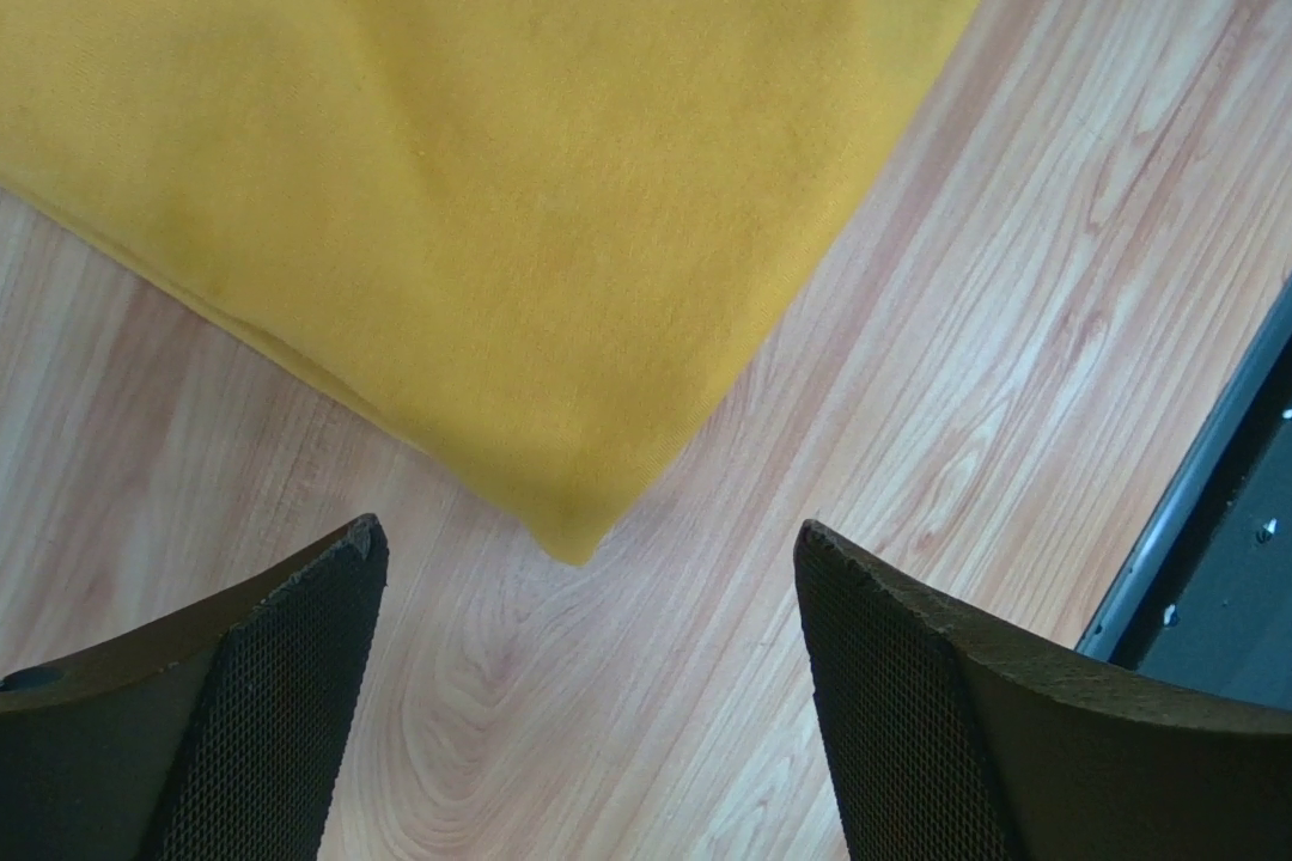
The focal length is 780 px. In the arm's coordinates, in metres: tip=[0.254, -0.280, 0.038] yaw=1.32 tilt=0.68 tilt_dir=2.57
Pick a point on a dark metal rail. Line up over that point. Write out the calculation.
Dark metal rail: at (1253, 502)
Spot straight below the gripper: (559, 496)
Gap right in the image ~ 0.225 m
Gap up in the image ~ -0.021 m
Image right, in the arm's axes = (cos(yaw), sin(yaw)) = (cos(1.32), sin(1.32)) = (0.248, 0.969)
Image up, in the arm's axes = (-sin(yaw), cos(yaw)) = (-0.969, 0.248)
Move = gap right * image right + gap up * image up = 0.225 * (0.248, 0.969) + (-0.021) * (-0.969, 0.248) = (0.076, 0.213) m
Target = tip + move = (0.254, -0.280) + (0.076, 0.213) = (0.330, -0.067) m
Distance to move = sqrt(0.076**2 + 0.213**2) = 0.226 m
Already lined up (within 0.02 m)? 0.226 >= 0.02, so no
